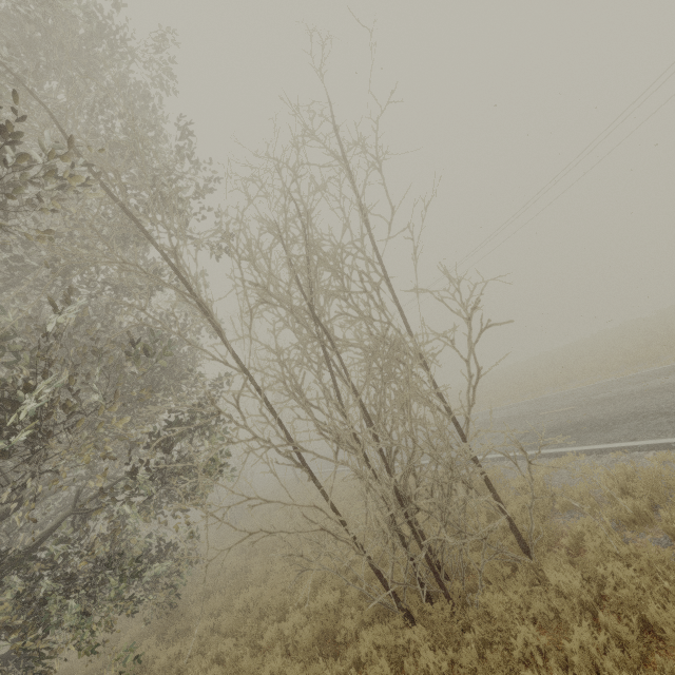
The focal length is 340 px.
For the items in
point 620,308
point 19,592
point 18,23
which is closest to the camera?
point 19,592

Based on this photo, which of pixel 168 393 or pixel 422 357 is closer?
pixel 422 357

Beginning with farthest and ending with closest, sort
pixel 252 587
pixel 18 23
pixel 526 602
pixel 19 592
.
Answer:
pixel 252 587 → pixel 18 23 → pixel 19 592 → pixel 526 602

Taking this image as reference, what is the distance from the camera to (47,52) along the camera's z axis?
743 centimetres

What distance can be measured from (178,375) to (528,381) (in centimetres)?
2148

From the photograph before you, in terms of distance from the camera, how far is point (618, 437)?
29.0ft

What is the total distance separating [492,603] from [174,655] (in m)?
8.16

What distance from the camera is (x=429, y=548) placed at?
6.20m

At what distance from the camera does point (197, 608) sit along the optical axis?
1048cm

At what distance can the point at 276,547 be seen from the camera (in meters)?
12.8

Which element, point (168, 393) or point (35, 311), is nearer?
point (35, 311)

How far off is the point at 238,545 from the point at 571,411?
49.2 feet

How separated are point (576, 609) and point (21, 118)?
344 inches

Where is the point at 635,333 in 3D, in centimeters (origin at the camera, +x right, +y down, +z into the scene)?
(1990, -25, 2255)

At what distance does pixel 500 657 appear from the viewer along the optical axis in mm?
4117

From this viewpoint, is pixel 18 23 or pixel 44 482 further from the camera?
pixel 44 482

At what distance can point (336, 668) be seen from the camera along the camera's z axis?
546 cm

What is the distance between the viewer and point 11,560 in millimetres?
6355

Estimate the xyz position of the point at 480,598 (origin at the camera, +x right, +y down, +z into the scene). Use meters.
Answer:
(2.16, 3.95, 5.10)

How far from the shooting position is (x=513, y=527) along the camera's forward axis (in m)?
5.96
